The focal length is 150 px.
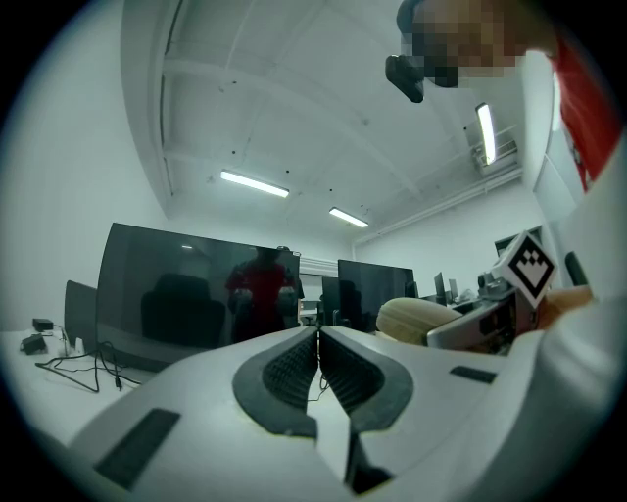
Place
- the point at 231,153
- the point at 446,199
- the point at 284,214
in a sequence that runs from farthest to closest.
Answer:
the point at 284,214, the point at 446,199, the point at 231,153

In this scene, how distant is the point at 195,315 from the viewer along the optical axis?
30.0cm

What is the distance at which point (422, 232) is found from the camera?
2982mm

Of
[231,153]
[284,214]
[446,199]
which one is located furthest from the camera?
[284,214]

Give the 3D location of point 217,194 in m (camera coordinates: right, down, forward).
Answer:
(-2.207, -1.290, 2.910)

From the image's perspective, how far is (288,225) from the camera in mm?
3772

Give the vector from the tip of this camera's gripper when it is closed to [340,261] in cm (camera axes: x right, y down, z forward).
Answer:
(9.1, -1.3, 45.1)

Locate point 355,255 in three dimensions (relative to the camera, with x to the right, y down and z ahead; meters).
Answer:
(1.255, 0.139, 4.477)

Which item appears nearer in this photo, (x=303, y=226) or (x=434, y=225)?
(x=434, y=225)

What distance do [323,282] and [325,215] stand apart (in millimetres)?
3176

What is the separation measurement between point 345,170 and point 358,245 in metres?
2.421

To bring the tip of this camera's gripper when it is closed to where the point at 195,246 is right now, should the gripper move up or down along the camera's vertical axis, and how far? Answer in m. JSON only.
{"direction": "up", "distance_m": 0.065}

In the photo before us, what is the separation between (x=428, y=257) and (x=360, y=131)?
2.857 metres

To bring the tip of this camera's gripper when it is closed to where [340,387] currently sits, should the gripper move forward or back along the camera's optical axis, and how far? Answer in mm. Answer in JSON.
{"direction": "back", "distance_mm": 34}

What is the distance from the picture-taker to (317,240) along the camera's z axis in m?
4.109

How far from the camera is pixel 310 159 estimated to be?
95.22 inches

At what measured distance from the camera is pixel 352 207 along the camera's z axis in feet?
11.842

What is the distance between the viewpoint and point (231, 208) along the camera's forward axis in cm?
314.8

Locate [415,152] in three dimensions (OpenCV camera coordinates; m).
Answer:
(1.859, -1.812, 2.102)

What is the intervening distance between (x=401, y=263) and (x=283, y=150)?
3.493 metres

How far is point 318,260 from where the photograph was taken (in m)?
3.915

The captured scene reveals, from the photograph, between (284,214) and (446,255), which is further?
(284,214)

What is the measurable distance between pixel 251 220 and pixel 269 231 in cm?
52.8

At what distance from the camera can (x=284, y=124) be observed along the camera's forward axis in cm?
179.7

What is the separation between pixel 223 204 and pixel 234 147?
144.0 cm

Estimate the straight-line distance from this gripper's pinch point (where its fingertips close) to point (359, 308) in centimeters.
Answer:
51.0

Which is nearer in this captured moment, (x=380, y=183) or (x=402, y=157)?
(x=402, y=157)
